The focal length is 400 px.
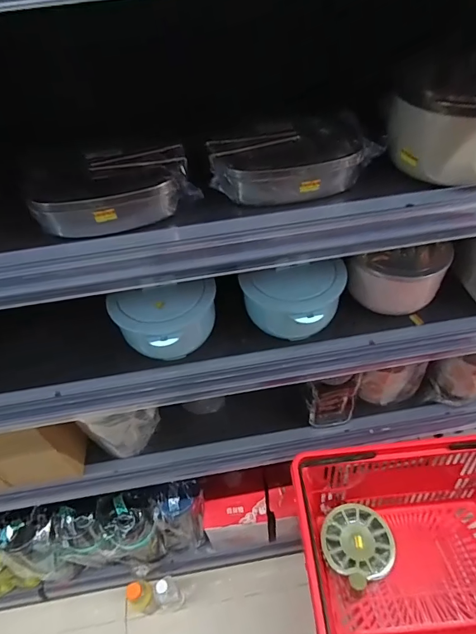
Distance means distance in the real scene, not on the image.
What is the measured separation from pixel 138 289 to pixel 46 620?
5.135ft

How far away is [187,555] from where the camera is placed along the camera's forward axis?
114.1cm

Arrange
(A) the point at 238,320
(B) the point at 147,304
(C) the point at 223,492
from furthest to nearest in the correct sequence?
(C) the point at 223,492
(A) the point at 238,320
(B) the point at 147,304

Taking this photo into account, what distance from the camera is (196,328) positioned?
58.3cm

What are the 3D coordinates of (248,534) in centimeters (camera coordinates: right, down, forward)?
(2.8, 59.9, 111.4)

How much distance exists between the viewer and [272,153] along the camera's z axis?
428mm

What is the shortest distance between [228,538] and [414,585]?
479 millimetres

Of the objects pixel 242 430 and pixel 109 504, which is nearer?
pixel 242 430

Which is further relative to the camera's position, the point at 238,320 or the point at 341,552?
the point at 341,552

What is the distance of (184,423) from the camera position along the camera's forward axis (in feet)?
2.783

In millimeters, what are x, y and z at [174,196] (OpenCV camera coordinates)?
(-68, -128, 431)

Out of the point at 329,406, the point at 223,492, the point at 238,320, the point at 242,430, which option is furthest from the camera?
the point at 223,492

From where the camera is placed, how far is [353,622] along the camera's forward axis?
2.710 ft

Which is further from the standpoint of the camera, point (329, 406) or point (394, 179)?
point (329, 406)

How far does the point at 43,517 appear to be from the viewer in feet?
3.068

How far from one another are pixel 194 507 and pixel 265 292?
0.714m

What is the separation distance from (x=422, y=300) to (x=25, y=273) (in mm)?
549

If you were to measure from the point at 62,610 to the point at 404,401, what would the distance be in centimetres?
152.0

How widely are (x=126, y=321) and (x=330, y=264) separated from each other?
0.299m

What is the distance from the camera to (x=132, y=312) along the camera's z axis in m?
0.551

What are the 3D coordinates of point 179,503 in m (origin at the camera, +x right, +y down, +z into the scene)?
(-0.141, 0.445, 0.966)

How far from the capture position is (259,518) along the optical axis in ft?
3.365

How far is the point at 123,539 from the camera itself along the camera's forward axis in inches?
36.03
